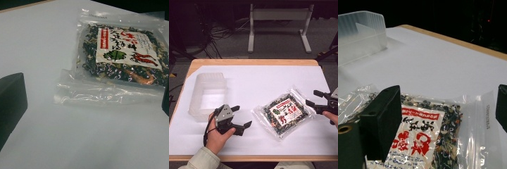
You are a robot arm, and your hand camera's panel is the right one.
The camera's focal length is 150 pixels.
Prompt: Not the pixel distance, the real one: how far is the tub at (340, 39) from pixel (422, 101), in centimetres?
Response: 39.5

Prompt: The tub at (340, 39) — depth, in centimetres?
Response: 50.1

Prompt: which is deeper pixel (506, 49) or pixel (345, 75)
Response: pixel (506, 49)

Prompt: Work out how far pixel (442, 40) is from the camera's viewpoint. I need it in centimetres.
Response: 49.9

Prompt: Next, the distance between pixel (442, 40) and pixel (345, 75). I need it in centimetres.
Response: 30.1

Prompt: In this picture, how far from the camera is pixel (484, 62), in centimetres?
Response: 37.0

